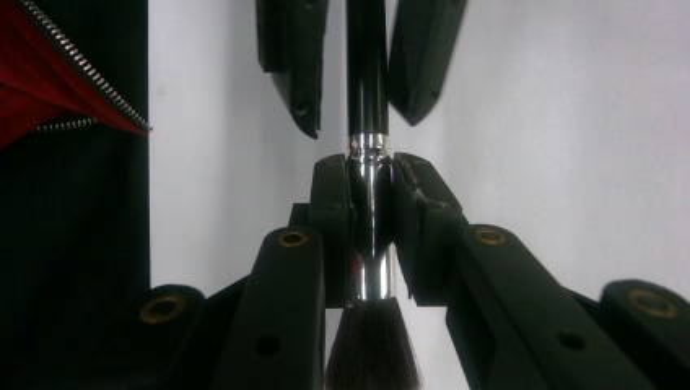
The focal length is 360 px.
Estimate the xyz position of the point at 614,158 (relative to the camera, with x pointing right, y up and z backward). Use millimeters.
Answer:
(125, 17, -162)

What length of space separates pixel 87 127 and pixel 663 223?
0.938ft

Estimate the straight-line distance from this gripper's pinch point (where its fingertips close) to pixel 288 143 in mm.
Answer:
81

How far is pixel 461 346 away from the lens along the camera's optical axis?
0.07 m

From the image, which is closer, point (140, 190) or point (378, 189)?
point (378, 189)

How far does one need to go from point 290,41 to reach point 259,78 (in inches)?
4.00

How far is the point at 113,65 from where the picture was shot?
17.8 cm

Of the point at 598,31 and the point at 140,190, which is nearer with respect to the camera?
the point at 598,31

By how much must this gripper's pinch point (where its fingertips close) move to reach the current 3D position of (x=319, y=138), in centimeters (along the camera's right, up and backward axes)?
(-2.1, 3.4, -6.3)

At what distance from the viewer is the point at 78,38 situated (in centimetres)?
17.1

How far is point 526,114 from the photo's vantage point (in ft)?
0.54

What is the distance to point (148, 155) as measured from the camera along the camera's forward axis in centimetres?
18.5

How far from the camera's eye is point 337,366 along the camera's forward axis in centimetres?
8.8

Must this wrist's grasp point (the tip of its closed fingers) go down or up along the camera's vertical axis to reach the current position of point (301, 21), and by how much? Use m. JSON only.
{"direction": "up", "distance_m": 0.046}

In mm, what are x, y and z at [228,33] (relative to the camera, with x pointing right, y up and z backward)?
(-59, 82, -179)

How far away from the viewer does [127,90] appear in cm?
18.0

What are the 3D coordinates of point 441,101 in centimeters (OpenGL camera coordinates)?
(4.7, 4.5, -16.9)

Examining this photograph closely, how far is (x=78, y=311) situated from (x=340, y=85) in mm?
183

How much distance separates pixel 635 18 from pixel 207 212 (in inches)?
8.77

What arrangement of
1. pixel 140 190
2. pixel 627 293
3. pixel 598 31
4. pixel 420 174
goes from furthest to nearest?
pixel 140 190
pixel 598 31
pixel 420 174
pixel 627 293

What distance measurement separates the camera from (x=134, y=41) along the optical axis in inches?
7.23

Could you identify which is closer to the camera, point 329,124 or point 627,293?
point 627,293

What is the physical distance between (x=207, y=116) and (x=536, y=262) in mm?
165

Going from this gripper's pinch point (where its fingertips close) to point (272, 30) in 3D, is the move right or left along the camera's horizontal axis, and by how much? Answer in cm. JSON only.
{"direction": "left", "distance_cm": 2.7}

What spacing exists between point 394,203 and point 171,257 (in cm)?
14.2

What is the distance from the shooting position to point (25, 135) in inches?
6.85

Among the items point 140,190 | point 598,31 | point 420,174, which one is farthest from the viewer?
point 140,190
